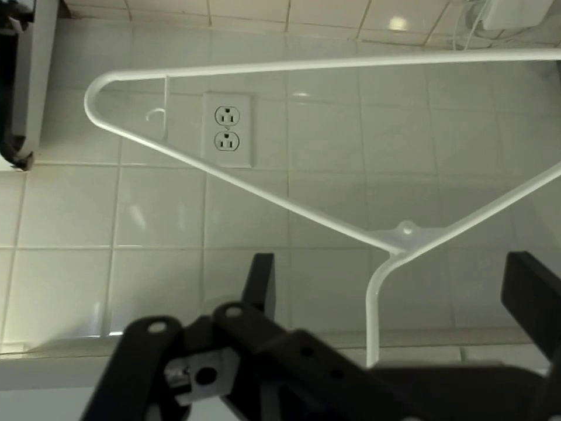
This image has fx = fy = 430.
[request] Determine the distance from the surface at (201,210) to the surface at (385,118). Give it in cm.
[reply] That's roughly 31.3 centimeters.
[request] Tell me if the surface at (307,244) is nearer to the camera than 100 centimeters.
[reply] yes
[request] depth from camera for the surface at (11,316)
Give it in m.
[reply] Looks like 0.538 meters.
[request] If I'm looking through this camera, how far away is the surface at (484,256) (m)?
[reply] 0.608 meters.
